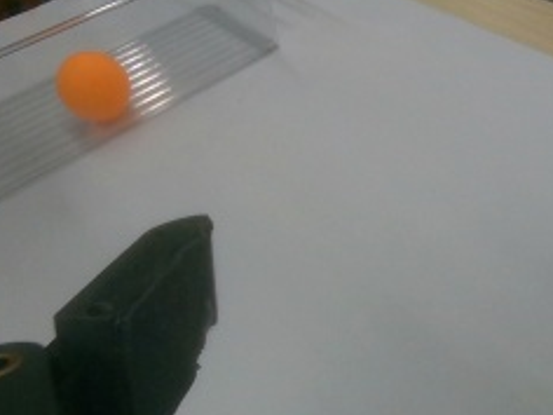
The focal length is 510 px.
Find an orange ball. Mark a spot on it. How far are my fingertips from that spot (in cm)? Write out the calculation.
Where the fingertips would meet: pixel (390, 240), depth ≈ 11.2 cm
Orange ball: pixel (90, 78), depth ≈ 28.9 cm
Forward = object depth − fingertip depth = 28.9 − 11.2 = 17.7 cm
Right of the fingertips ≈ -15.7 cm
Down from the fingertips ≈ -8.2 cm
Straight-line distance = √(forward² + right² + down²) = √(17.7² + (-15.7)² + (-8.2)²) = 25.0 cm
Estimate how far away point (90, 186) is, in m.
0.284
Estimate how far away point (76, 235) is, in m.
0.261
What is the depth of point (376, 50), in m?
0.353
